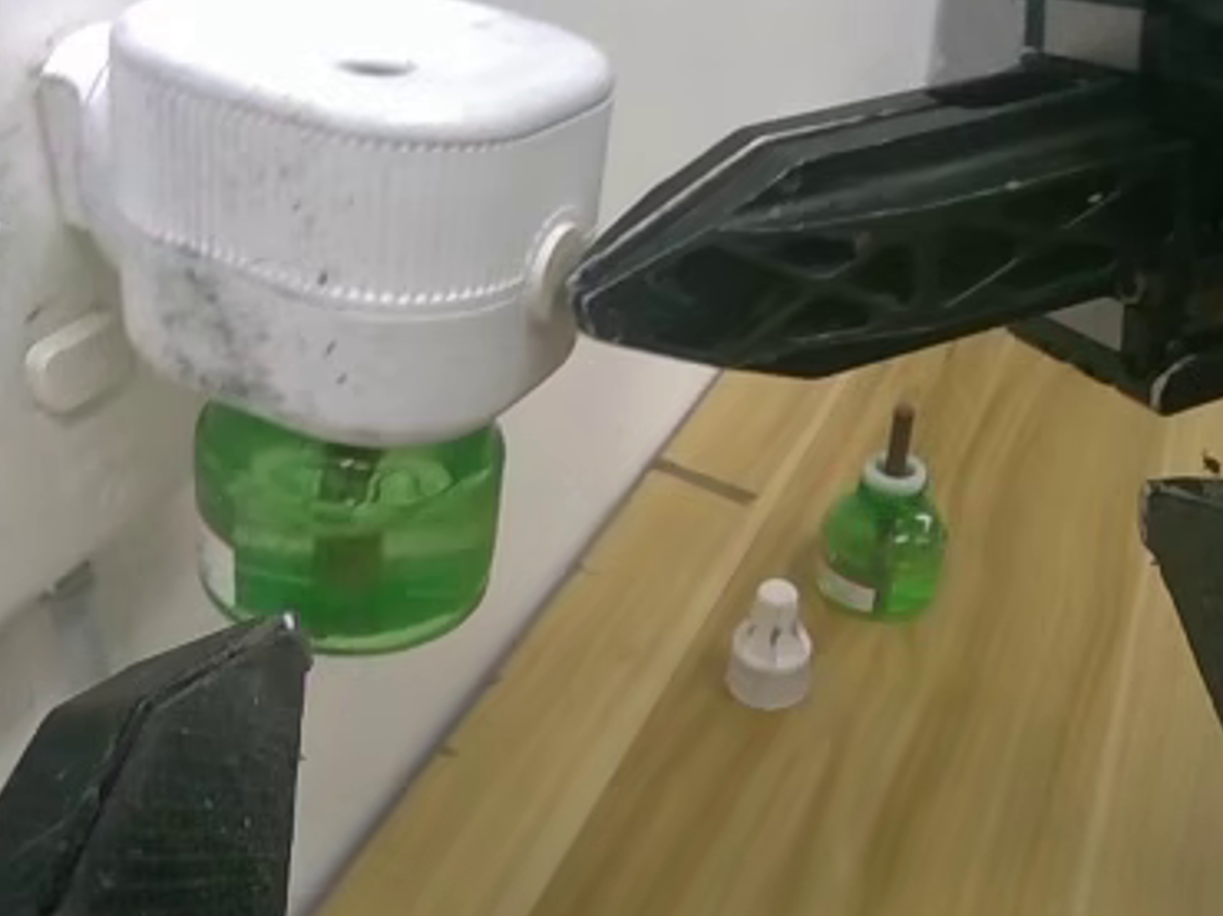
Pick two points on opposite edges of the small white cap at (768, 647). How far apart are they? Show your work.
Actual size ≈ 4.0 cm
Opposite edges: (768, 580), (768, 709)
Apparent size = 709 − 580 = 129 px
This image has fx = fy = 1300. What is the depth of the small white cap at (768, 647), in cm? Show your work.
Depth = focal length × actual size / apparent size = 1300 × 4.0 / 129 = 40.3 cm
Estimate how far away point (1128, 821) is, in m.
0.382
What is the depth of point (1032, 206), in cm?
15.0
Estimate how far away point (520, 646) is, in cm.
42.4
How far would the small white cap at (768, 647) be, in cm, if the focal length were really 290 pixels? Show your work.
Depth = focal length × actual size / apparent size = 290 × 4.0 / 129 = 9.0 cm
